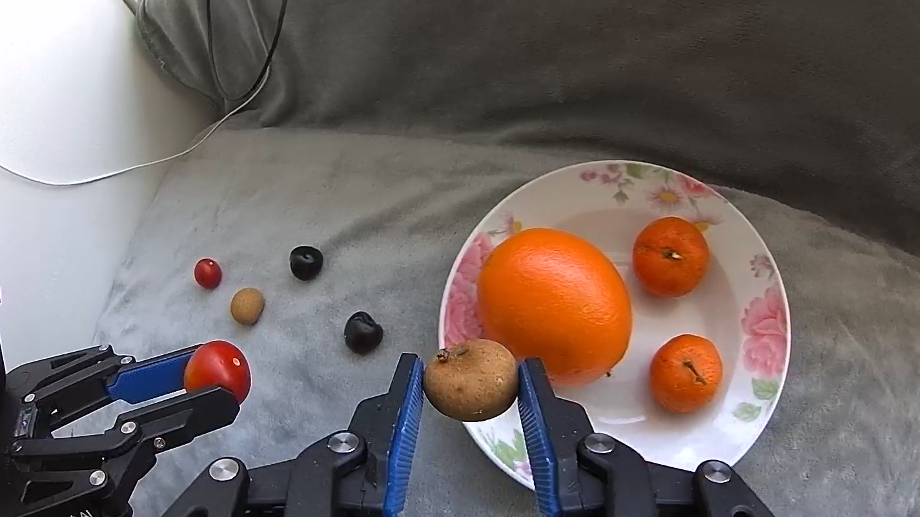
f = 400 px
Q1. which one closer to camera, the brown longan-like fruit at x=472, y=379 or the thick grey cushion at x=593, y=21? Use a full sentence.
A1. Comparing the brown longan-like fruit at x=472, y=379 and the thick grey cushion at x=593, y=21, the smaller distance from the camera belongs to the brown longan-like fruit.

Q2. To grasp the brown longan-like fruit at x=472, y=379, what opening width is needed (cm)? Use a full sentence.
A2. From the image, the width of the brown longan-like fruit at x=472, y=379 is estimated at 3 centimetres.

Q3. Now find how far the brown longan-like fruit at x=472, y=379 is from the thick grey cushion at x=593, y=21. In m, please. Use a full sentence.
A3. Measured in 3D, the distance from the thick grey cushion at x=593, y=21 to the brown longan-like fruit at x=472, y=379 is 0.20 metres.

